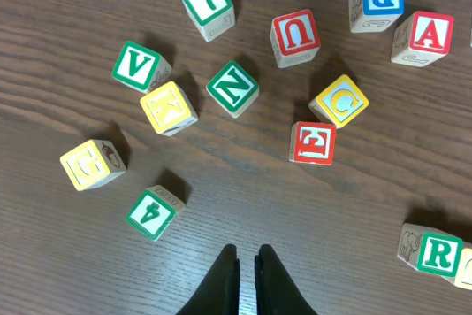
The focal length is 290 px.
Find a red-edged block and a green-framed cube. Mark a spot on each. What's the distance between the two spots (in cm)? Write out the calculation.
Red-edged block: pixel (312, 137), depth ≈ 21.3 cm
Green-framed cube: pixel (232, 88), depth ≈ 21.3 cm
Gap across the image ≈ 7.0 cm
Depth gap = 21.3 - 21.3 = 0.0 cm
Total distance = √(gap across the image² + depth gap²) = √(7.0² + 0.0²) = 7.0 cm
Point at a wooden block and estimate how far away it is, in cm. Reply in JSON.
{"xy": [422, 34], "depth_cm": 20.9}
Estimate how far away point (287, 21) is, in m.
0.21
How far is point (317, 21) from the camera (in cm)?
24.1
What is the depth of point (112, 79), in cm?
24.6
